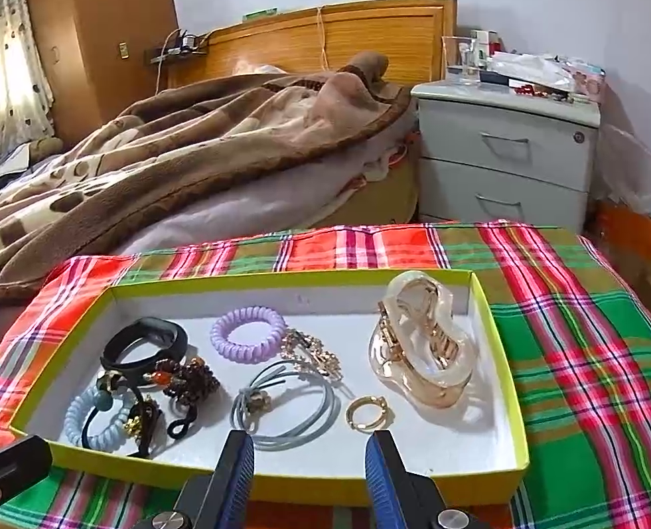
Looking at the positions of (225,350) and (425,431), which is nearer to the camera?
(425,431)

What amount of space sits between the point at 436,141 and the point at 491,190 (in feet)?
0.513

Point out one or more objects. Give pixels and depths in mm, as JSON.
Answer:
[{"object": "orange box", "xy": [641, 233], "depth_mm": 818}, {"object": "nightstand", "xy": [508, 160], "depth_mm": 769}]

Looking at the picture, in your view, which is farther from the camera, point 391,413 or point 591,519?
point 391,413

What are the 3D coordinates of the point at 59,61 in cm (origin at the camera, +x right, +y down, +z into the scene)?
(-138.6, -118.9, 167.6)

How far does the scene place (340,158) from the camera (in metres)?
0.732

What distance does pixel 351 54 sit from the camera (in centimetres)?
125.9

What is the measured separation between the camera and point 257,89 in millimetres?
1102

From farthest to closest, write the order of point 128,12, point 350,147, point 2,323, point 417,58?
point 128,12 → point 417,58 → point 350,147 → point 2,323

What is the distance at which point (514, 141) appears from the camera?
74.1 centimetres

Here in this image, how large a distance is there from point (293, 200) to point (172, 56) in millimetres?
1523

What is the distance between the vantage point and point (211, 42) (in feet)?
5.347

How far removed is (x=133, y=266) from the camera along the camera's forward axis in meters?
0.374

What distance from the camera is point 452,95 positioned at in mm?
771

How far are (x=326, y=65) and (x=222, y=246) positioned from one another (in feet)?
3.864

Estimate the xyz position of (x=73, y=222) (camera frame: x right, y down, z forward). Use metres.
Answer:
(-0.352, -0.075, 0.499)

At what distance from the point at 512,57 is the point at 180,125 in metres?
0.913

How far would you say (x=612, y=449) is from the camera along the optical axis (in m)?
0.161
